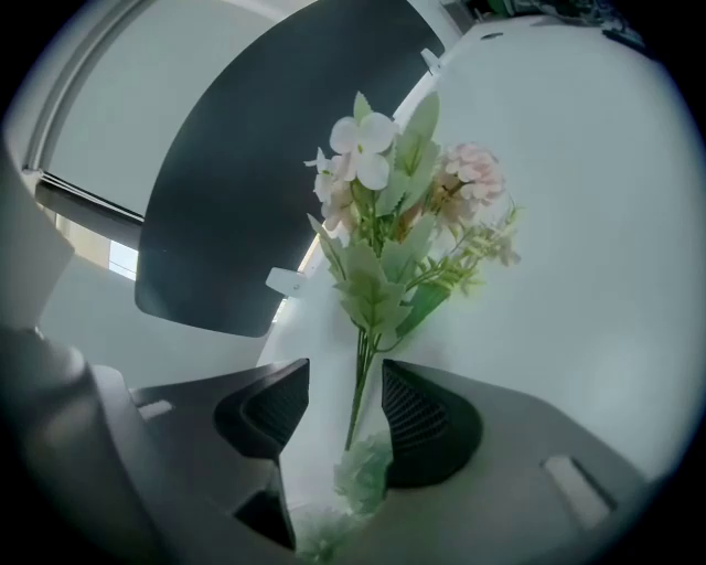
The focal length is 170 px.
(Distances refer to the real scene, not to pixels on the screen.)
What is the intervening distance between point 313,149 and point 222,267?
0.201 meters

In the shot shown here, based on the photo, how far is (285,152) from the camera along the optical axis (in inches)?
6.73

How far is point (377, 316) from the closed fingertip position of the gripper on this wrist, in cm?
4.1

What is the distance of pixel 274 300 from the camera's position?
261 millimetres

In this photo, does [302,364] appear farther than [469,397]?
Yes

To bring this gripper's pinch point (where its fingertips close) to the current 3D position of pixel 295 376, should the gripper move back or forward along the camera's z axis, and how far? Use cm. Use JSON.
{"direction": "back", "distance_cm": 3.1}

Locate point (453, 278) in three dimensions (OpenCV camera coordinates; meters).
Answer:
(0.069, -0.001, 0.100)

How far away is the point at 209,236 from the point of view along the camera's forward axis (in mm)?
170

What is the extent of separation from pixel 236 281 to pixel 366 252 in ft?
0.720

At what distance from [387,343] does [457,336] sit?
0.173 feet

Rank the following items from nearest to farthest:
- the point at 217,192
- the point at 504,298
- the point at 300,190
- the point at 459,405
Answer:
the point at 459,405
the point at 504,298
the point at 217,192
the point at 300,190

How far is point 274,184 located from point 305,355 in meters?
0.226

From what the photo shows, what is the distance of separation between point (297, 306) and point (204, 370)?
1.719 ft

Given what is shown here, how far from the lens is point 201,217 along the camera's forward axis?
156 mm

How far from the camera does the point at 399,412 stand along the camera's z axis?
0.073m

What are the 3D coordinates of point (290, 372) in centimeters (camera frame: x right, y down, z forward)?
(-2.9, 4.5, 7.2)

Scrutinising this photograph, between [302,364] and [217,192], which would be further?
[217,192]

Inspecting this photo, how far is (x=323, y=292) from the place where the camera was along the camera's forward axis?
219 mm

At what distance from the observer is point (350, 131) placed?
78mm

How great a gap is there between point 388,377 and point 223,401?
0.081 meters

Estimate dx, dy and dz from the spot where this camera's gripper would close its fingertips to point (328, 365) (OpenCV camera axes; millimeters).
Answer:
(-17, 41, 62)

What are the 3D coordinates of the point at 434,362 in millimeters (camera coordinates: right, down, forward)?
(56, 55, 97)

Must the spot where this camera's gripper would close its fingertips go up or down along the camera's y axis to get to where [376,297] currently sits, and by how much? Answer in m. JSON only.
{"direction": "up", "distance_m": 0.043}

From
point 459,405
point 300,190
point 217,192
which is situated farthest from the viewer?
point 300,190

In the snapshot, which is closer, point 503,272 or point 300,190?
point 503,272

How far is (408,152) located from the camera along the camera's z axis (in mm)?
81

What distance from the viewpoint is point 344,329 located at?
16.9 cm
